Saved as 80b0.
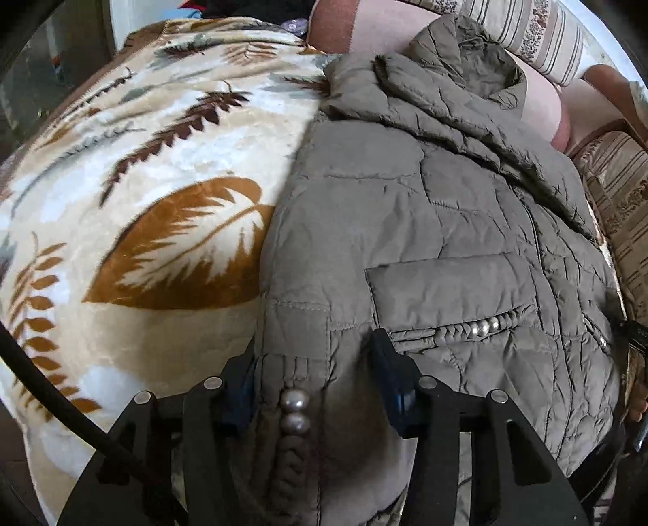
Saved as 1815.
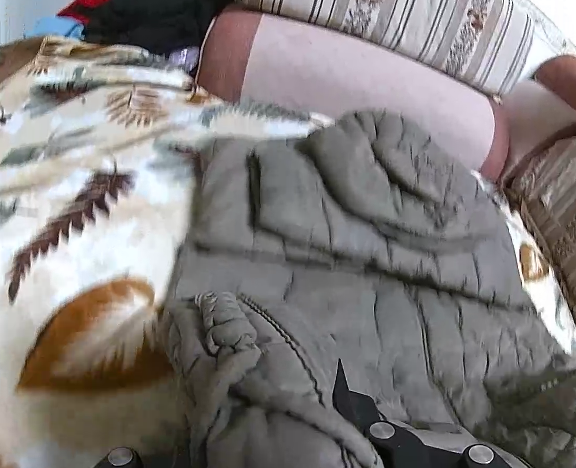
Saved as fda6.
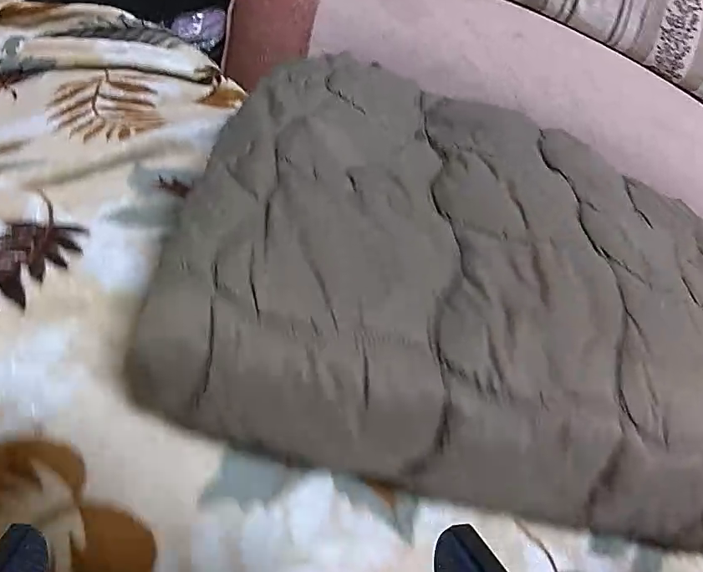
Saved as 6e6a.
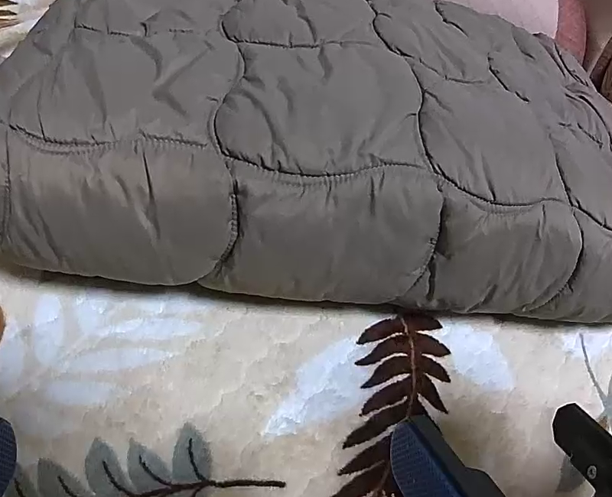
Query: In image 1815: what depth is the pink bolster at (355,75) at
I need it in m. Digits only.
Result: 0.621
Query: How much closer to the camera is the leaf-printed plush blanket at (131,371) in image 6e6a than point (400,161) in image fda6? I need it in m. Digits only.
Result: 0.085
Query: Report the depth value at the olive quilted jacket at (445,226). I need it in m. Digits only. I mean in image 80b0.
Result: 0.160
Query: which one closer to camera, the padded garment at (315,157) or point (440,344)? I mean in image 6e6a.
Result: padded garment at (315,157)
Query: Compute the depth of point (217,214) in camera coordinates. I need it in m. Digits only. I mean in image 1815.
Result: 0.317
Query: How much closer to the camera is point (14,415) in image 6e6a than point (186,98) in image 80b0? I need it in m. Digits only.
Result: 0.046
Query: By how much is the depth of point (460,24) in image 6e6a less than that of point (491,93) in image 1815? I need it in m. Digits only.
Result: 0.352
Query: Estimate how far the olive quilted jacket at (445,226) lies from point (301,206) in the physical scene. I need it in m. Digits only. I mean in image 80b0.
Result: 0.101
